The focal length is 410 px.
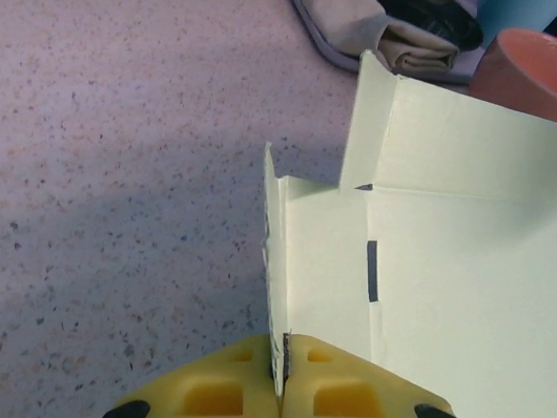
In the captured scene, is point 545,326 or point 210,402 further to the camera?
point 545,326

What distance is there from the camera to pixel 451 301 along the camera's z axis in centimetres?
16.0

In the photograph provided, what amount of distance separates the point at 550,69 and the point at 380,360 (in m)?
0.329

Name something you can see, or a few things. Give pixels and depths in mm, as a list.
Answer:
- cloth [359,11]: 367 mm
- box [465,273]: 166 mm
- pink bowl [550,74]: 343 mm

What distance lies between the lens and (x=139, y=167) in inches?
9.24

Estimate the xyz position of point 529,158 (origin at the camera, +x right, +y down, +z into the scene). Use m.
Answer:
(0.111, -0.023, 0.181)

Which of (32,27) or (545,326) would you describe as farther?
(32,27)

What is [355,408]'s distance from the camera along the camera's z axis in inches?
2.80

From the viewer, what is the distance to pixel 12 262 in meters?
0.181

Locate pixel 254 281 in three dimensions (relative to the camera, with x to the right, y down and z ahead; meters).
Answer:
(-0.012, 0.037, 0.209)

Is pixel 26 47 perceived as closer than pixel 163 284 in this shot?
No

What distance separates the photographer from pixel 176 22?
34.4cm

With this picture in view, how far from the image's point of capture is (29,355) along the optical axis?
6.31 inches

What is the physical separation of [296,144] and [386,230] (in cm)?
15.3

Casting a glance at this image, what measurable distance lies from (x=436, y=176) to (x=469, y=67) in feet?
1.058

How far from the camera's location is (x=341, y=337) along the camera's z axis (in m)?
0.124

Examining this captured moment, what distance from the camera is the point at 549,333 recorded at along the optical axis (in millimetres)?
193

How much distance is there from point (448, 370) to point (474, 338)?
2.0 centimetres
